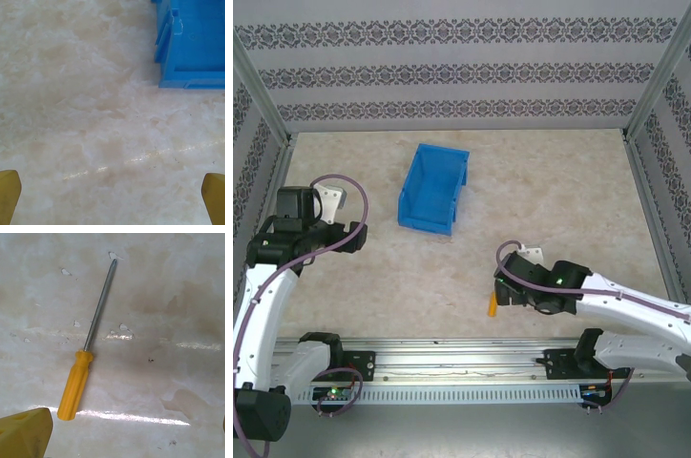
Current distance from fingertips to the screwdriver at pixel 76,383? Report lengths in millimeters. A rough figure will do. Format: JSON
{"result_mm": 99}
